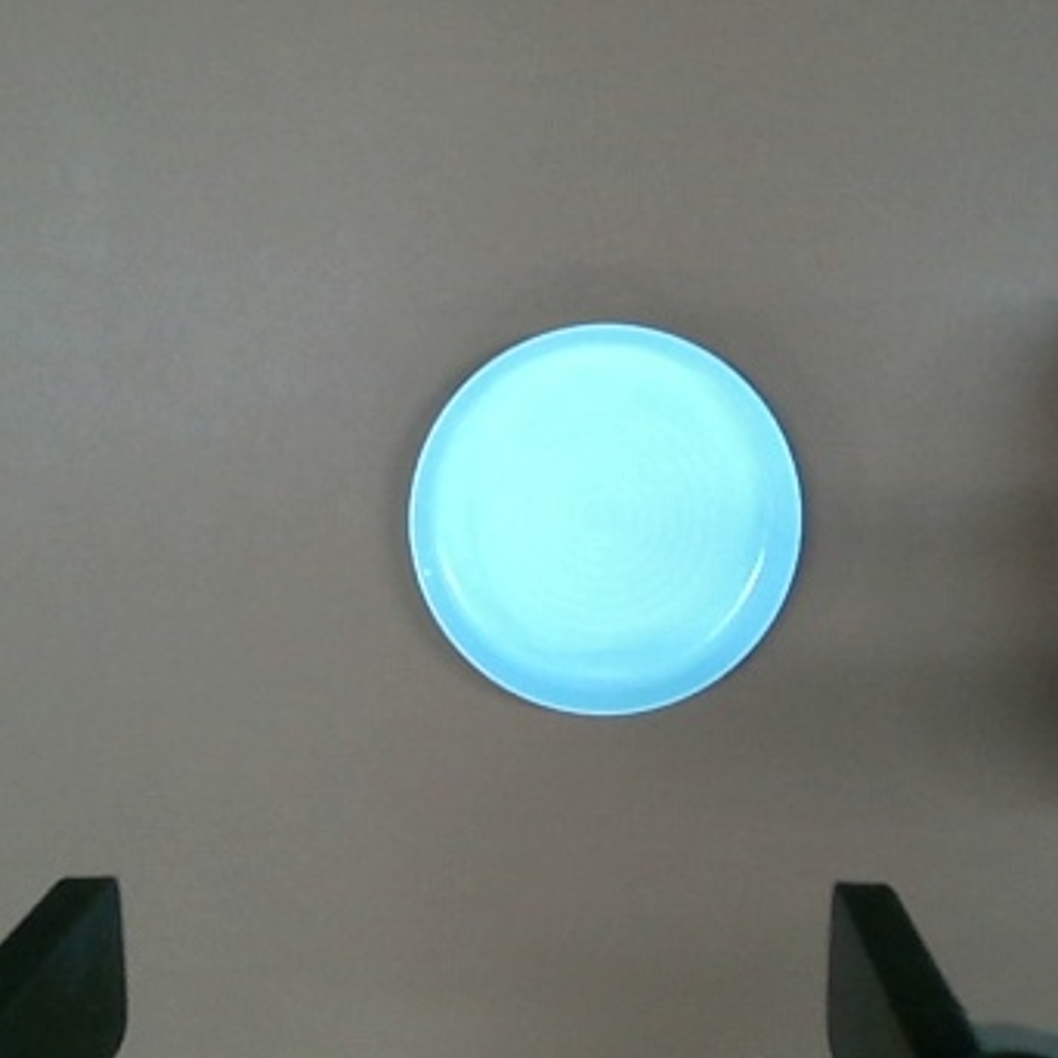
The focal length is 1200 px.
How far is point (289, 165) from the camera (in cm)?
57.2
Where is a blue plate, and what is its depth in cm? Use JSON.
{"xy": [607, 499], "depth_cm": 58.0}
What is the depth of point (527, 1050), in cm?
60.5
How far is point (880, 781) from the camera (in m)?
0.599
